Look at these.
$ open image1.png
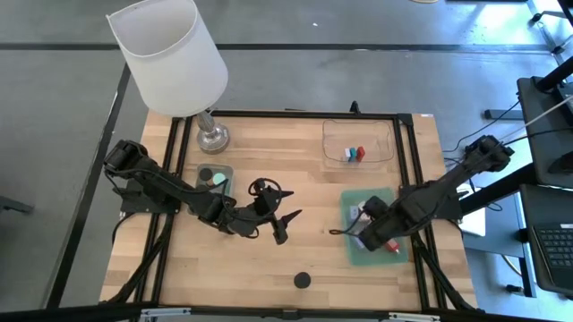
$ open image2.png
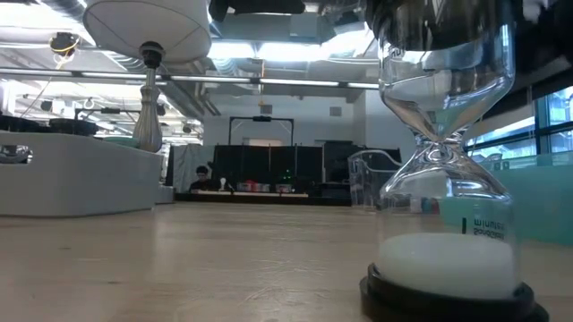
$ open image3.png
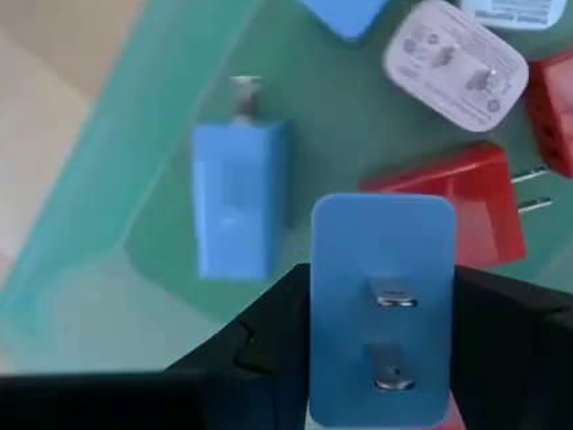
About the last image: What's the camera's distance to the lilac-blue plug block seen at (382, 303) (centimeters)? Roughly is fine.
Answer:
8cm
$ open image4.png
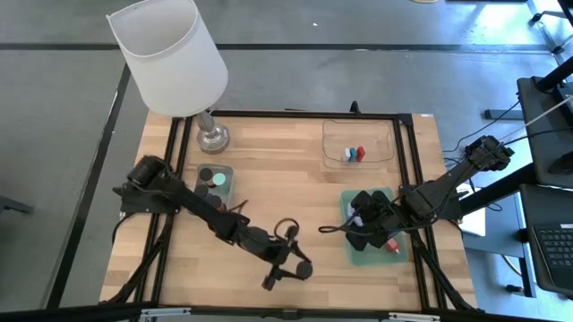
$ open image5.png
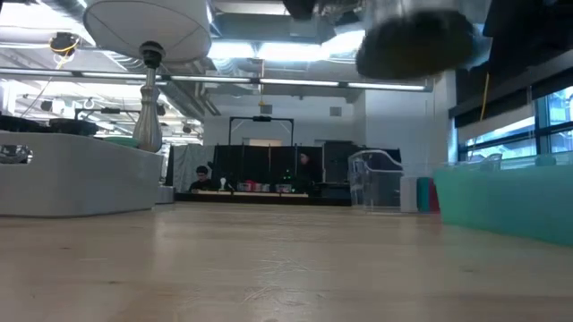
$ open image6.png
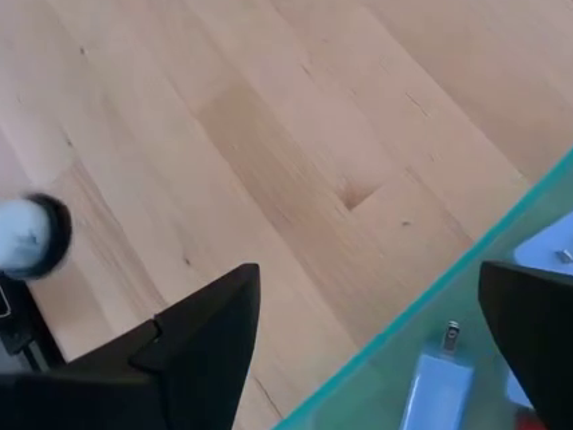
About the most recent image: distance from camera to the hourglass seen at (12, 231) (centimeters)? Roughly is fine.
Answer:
24cm
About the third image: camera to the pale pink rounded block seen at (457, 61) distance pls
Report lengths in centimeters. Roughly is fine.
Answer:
13cm
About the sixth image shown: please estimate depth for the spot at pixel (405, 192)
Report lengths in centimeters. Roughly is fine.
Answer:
27cm
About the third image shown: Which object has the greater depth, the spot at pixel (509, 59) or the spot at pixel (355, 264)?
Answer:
the spot at pixel (509, 59)
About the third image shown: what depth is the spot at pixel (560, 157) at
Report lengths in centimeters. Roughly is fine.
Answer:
15cm
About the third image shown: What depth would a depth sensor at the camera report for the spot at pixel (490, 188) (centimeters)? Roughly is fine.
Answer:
15cm
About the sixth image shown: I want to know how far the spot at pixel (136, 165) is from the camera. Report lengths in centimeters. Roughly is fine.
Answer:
34cm
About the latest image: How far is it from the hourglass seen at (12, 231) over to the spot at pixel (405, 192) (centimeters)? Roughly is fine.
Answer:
22cm
